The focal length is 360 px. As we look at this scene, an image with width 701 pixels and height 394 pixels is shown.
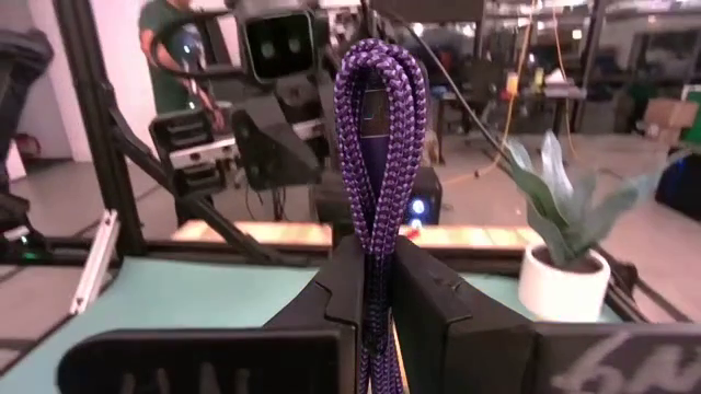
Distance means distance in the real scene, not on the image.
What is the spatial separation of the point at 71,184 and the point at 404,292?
4529 millimetres

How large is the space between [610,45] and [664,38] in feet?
1.848

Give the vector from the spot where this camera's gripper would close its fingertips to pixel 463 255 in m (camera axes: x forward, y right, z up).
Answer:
(0.479, 0.180, -0.083)

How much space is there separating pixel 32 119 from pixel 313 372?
543.6 cm

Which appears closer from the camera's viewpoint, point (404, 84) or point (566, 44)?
point (404, 84)

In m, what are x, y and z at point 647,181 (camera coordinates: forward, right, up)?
(0.380, 0.324, 0.014)

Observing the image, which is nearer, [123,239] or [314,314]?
[314,314]

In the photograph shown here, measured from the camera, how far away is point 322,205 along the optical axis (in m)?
0.511

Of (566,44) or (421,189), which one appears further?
(566,44)

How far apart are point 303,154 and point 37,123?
17.385ft

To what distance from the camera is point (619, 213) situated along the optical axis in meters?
0.378

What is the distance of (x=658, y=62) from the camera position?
407.6cm

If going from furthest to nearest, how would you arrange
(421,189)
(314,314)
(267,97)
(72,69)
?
(421,189) → (72,69) → (267,97) → (314,314)

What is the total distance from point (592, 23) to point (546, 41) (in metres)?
0.578

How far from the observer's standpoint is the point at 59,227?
269.6 centimetres

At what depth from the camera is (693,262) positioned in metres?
2.043

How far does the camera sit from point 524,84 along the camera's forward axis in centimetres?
346.2

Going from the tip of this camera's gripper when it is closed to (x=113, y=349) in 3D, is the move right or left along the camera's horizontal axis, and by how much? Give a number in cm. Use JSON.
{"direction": "left", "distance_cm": 3.3}

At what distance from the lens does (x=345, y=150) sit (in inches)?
3.53

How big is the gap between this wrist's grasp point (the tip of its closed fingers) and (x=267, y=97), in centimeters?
13.2

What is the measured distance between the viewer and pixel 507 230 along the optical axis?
681mm

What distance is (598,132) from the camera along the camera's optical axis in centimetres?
449.0

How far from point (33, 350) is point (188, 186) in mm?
377

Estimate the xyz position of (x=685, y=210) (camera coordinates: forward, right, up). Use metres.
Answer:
(2.606, 2.491, -0.125)

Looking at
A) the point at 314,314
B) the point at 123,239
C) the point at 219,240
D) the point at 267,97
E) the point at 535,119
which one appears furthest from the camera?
the point at 535,119

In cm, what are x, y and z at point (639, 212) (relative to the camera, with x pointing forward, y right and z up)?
(266.8, 220.3, -14.4)

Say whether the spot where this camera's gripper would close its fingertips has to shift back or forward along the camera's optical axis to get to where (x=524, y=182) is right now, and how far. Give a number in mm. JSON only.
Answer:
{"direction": "forward", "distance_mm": 317}
